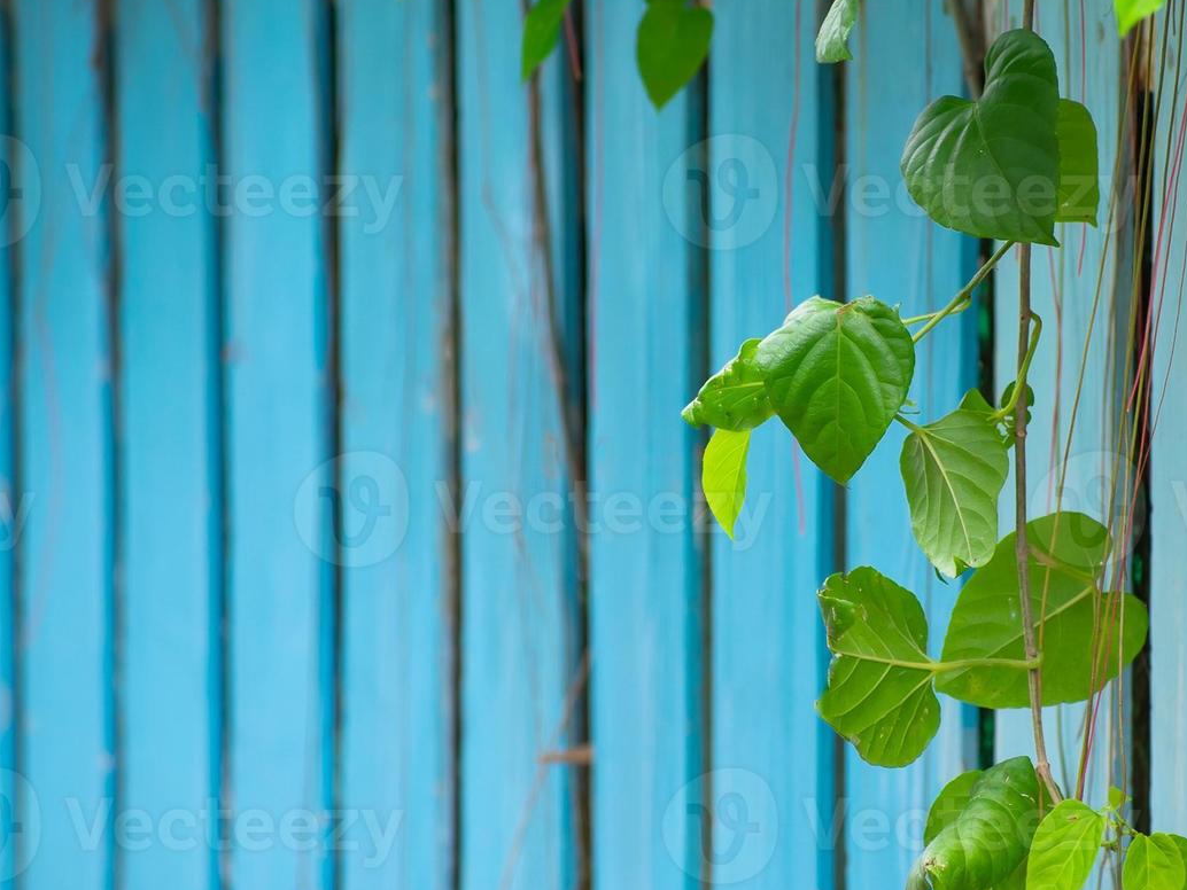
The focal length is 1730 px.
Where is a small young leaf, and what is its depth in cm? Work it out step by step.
Pixel: (993, 148)
Opposite edges: (968, 233), (1030, 32)
Apparent span = sqrt((1030 - 968)**2 + (233 - 32)**2) = 210 px
Real span ~ 10.4 cm
Depth = focal length * real span / apparent span = 1730 * 10.4 / 210 = 85.7 cm
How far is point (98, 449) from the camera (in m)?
1.411
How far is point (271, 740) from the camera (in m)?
1.380
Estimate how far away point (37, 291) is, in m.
1.424
